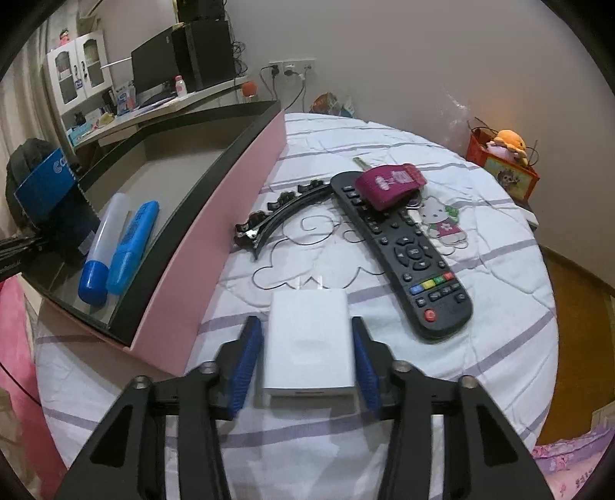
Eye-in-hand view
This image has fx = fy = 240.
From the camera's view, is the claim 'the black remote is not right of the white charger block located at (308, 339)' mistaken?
Yes

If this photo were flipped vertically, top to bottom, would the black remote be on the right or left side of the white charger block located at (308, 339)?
Right

